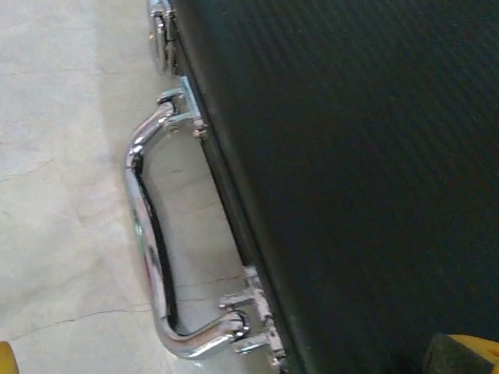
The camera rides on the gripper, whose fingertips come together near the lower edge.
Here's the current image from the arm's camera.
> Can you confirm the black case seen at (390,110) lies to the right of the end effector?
Yes.
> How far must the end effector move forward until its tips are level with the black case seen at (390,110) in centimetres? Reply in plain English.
Looks like 6.8 centimetres.
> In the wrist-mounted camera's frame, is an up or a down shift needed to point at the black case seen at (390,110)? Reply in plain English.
It's up.
